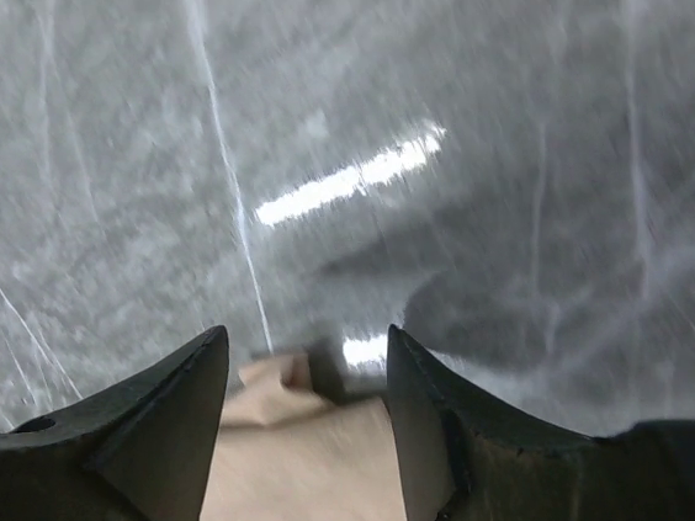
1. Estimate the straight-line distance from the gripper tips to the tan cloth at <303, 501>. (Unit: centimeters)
7.7 cm.
